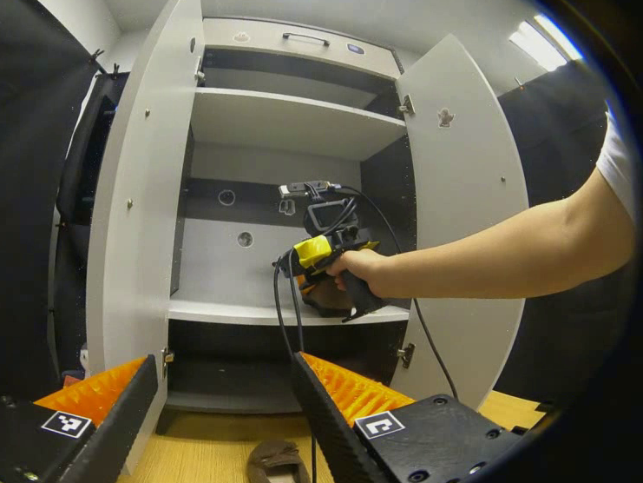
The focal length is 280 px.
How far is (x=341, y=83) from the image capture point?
632 mm

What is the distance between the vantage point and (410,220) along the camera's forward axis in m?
0.56

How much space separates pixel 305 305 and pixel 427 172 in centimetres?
37.6

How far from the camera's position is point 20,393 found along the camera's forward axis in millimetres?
351

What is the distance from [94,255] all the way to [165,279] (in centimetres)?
21.1

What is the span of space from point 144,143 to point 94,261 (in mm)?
131

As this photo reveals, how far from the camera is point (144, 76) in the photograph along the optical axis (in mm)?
159

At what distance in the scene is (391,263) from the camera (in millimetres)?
312

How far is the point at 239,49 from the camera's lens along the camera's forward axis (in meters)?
0.48

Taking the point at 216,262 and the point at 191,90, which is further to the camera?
the point at 216,262

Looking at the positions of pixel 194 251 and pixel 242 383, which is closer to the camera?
pixel 242 383

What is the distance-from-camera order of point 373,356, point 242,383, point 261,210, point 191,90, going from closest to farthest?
point 191,90 < point 242,383 < point 373,356 < point 261,210

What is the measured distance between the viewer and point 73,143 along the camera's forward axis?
665mm

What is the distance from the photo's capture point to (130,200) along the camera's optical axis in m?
0.18

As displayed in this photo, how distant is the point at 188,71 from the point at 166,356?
20.60 inches

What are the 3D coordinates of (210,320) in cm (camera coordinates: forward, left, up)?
(38.0, 16.1, -13.8)

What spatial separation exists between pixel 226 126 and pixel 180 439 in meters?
0.80

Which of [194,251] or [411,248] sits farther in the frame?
[194,251]

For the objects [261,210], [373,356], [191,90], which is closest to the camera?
[191,90]

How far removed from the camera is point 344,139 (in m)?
0.68

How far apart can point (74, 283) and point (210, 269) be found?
0.56 m

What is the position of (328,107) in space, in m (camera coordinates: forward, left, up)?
(0.527, -0.035, 0.314)

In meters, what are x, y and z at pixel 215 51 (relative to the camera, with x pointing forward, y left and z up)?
(0.470, 0.196, 0.503)
